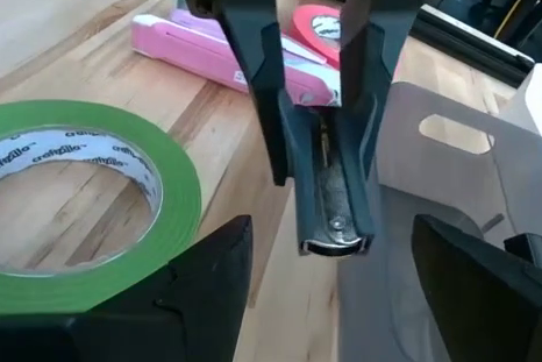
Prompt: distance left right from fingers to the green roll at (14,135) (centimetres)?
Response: left 14.9 centimetres

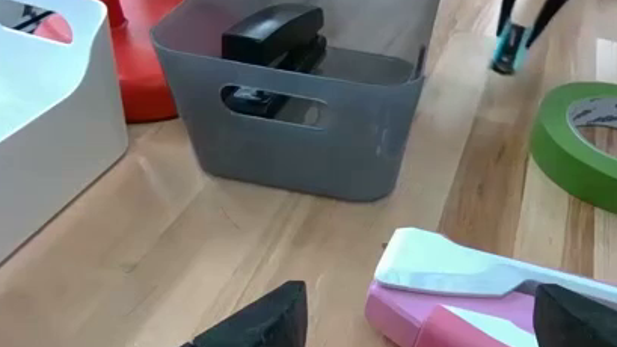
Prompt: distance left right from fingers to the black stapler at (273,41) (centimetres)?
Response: left 7.8 centimetres

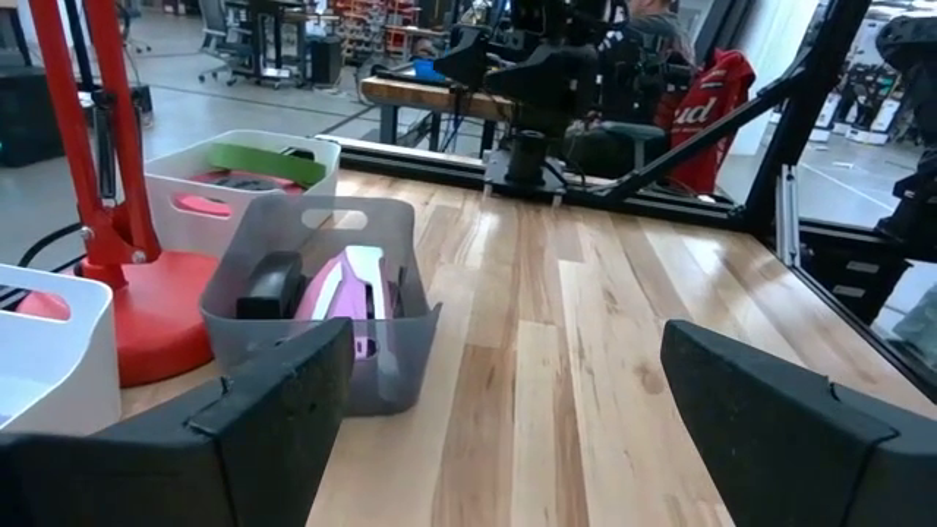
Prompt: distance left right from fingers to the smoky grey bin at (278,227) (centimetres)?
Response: left 17.8 centimetres

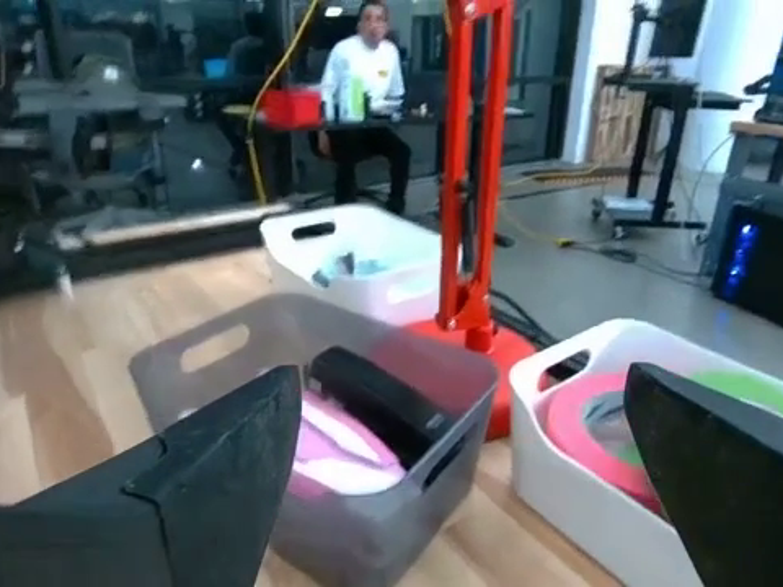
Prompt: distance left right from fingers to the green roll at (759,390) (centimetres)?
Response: right 18.0 centimetres

